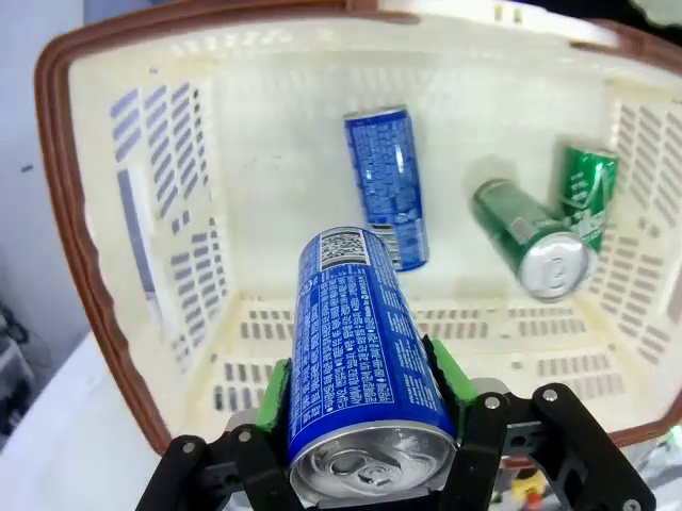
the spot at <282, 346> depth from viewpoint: 32.4 centimeters
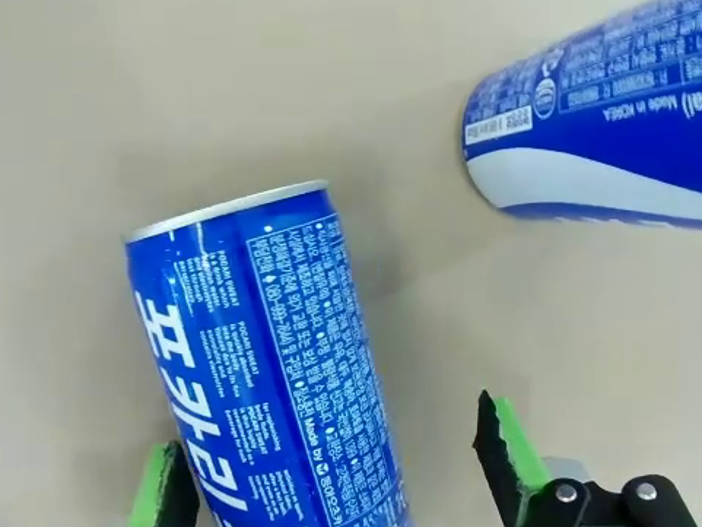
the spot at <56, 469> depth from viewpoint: 14.3 centimeters
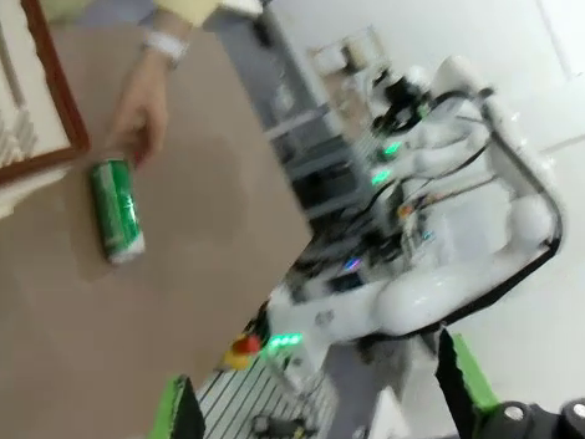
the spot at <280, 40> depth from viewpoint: 450.3 centimeters
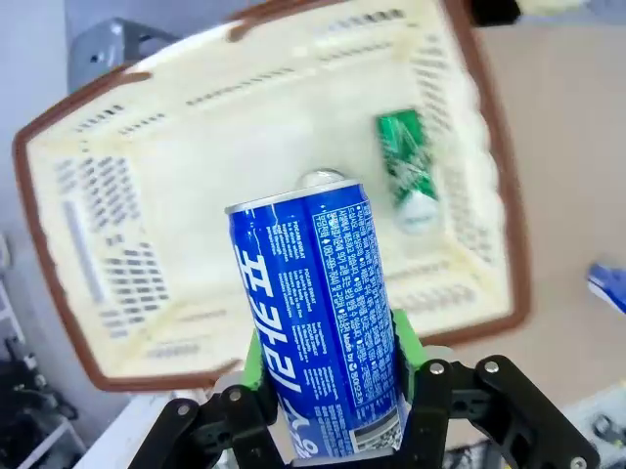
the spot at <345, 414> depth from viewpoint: 11.9 centimeters
